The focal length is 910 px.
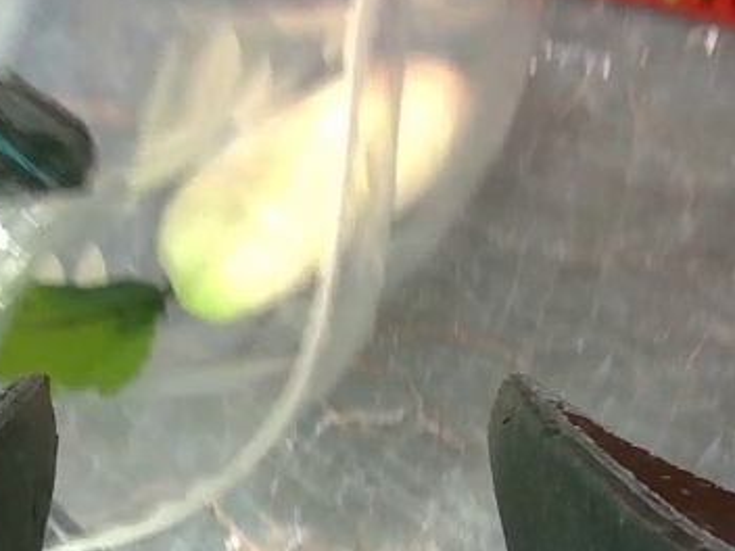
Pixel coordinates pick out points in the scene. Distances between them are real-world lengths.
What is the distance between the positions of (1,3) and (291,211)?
0.253 ft

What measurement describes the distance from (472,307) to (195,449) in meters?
0.135

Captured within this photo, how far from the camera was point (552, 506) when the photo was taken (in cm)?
11.7

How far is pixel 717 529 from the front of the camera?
86mm

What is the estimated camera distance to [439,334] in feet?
1.241

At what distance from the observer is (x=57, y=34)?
18.5cm

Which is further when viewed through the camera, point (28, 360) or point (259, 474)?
point (259, 474)

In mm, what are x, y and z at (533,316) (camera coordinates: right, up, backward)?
(65, -17, -370)

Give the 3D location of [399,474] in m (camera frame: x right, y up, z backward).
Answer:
(0.012, -0.080, -0.362)

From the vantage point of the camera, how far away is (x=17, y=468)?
0.399 ft

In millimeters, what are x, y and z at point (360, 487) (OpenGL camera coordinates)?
(-4, -86, -364)

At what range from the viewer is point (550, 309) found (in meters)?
0.369

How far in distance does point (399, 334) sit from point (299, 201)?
0.180m

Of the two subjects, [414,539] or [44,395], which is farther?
[414,539]

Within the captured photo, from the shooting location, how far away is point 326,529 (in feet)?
1.185

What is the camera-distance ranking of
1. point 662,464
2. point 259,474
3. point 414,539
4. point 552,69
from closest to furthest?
1. point 662,464
2. point 414,539
3. point 259,474
4. point 552,69

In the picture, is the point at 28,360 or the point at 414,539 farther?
the point at 414,539

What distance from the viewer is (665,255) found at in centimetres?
36.5

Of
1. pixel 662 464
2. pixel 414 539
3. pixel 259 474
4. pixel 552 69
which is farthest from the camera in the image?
pixel 552 69

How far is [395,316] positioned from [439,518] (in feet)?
0.282

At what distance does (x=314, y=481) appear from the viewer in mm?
370

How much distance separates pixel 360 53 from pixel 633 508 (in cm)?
10.9

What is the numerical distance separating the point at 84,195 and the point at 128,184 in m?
0.010
